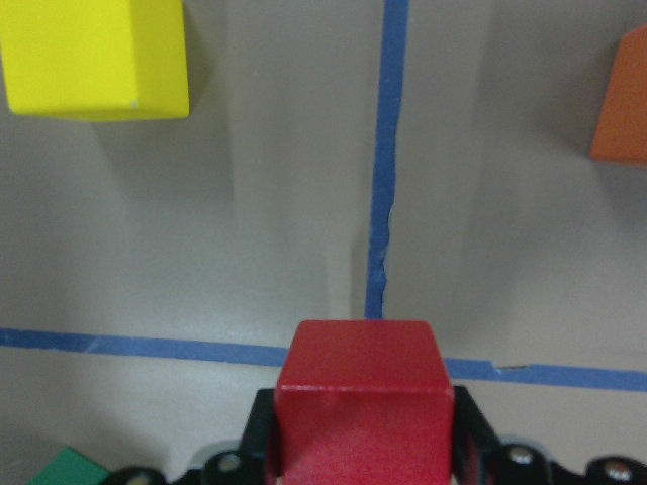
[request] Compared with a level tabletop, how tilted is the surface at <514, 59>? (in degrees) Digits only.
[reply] 0
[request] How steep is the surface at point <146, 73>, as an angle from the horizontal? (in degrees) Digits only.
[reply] 87
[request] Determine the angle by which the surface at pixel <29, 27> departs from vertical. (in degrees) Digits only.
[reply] 89
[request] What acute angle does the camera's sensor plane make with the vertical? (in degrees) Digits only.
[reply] 77
